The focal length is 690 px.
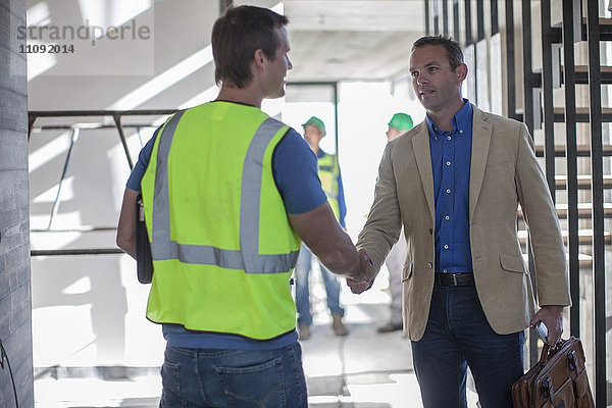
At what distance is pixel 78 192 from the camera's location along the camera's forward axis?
393 centimetres

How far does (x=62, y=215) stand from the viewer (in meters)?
3.91

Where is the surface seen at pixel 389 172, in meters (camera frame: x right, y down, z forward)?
(0.26, -0.10, 2.18)

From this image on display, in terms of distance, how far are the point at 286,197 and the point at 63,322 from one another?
9.86 feet

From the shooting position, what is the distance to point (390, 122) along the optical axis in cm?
564

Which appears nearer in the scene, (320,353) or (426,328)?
(426,328)

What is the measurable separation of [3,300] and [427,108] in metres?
1.66

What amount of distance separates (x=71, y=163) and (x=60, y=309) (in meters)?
0.82

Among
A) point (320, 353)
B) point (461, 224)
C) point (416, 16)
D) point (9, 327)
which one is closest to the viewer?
point (461, 224)

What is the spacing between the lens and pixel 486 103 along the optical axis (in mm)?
3691

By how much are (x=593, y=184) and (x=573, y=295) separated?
47 centimetres

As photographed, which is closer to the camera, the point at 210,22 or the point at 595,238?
the point at 595,238

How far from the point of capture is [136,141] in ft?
12.9

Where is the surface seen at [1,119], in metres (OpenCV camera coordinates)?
(-1.12, -0.31, 2.54)

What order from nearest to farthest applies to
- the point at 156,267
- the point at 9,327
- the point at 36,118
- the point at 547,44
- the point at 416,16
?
1. the point at 156,267
2. the point at 9,327
3. the point at 547,44
4. the point at 36,118
5. the point at 416,16

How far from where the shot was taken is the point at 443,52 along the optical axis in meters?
2.08

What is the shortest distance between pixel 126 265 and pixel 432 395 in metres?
2.36

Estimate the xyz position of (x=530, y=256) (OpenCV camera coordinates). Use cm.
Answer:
(105, 24, 323)

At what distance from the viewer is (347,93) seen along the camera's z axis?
1485cm

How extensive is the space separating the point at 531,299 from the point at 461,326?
0.84ft

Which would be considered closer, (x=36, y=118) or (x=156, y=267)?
(x=156, y=267)

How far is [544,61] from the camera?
3.08 meters

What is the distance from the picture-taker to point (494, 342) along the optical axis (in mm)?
1942
